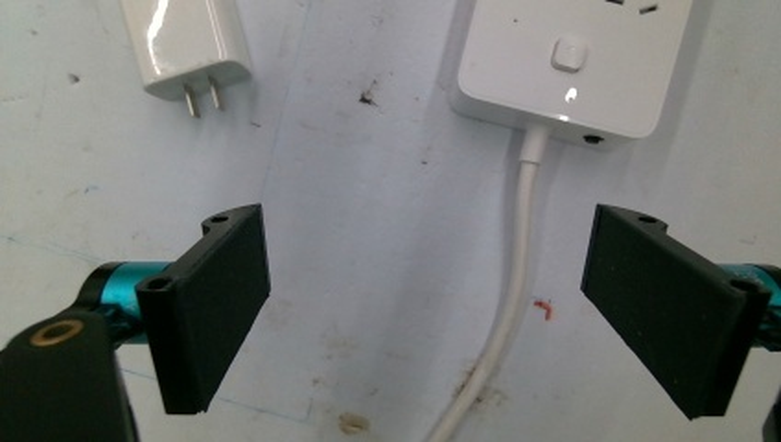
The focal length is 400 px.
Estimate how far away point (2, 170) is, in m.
0.214
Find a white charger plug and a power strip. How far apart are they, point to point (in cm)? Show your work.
White charger plug: pixel (185, 32), depth ~ 17.8 cm
Power strip: pixel (568, 59), depth ~ 16.5 cm
Gap across the image ~ 16.7 cm
Depth gap = 17.8 - 16.5 = 1.3 cm
Total distance = sqrt(gap across the image**2 + depth gap**2) = sqrt(16.7**2 + 1.3**2) = 16.8 cm
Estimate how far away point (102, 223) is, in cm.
21.1
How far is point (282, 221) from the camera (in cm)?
20.5
